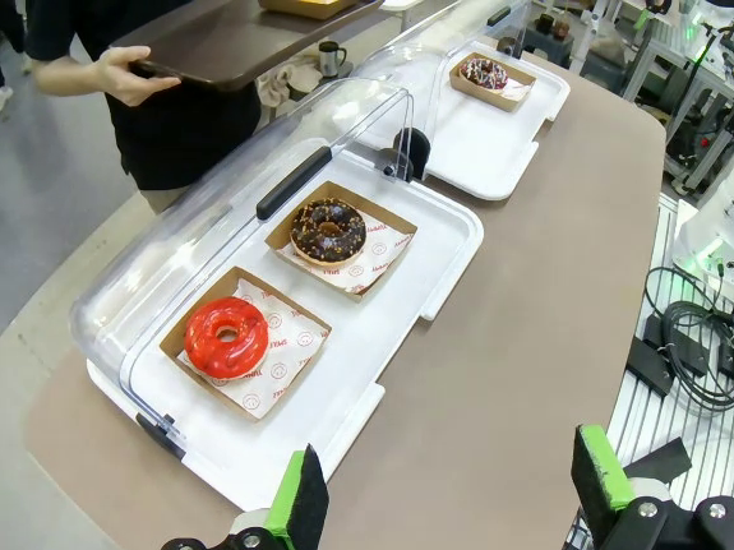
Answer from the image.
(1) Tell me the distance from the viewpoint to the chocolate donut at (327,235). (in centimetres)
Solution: Estimated at 54.5 centimetres.
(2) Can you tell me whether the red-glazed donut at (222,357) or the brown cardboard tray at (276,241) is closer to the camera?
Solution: It looks like the red-glazed donut is nearer.
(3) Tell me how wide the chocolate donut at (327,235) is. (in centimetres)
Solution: It's about 9.1 centimetres across.
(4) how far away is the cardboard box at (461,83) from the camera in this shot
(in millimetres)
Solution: That's 773 millimetres.
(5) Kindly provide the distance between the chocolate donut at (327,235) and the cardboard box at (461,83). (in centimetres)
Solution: Estimated: 44.5 centimetres.
